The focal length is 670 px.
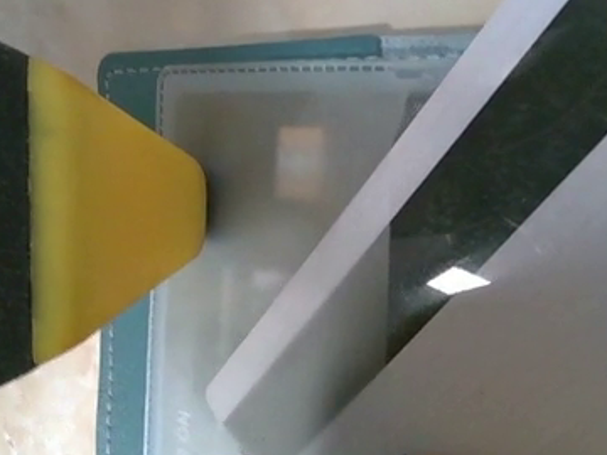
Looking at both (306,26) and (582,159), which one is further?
(306,26)

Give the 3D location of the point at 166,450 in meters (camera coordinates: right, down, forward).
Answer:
(-0.028, 0.045, 0.134)

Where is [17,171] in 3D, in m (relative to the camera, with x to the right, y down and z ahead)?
(-0.032, -0.006, 0.075)

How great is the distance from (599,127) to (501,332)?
0.092 feet

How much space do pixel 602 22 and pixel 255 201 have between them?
6.1 cm

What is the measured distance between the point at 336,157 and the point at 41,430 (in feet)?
0.344

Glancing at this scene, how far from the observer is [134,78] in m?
0.126

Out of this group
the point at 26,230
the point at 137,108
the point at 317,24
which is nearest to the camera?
the point at 26,230

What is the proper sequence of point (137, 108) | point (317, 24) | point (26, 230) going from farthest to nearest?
1. point (137, 108)
2. point (317, 24)
3. point (26, 230)

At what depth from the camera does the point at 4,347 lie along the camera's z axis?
0.076 meters

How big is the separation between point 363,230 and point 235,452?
0.056 meters

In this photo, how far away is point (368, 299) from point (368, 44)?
3.8 cm

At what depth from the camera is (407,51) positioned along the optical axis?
96 millimetres

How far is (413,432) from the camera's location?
92 millimetres

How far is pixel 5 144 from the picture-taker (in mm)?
75

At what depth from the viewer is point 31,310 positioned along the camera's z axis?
0.077 metres

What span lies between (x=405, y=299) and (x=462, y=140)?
0.90 inches

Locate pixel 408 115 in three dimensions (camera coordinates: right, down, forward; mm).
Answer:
(15, -16, 97)

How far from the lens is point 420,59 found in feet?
0.311

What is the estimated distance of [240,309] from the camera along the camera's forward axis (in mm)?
119

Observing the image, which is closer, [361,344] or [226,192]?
[361,344]

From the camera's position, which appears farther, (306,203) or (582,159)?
(306,203)

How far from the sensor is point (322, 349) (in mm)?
98
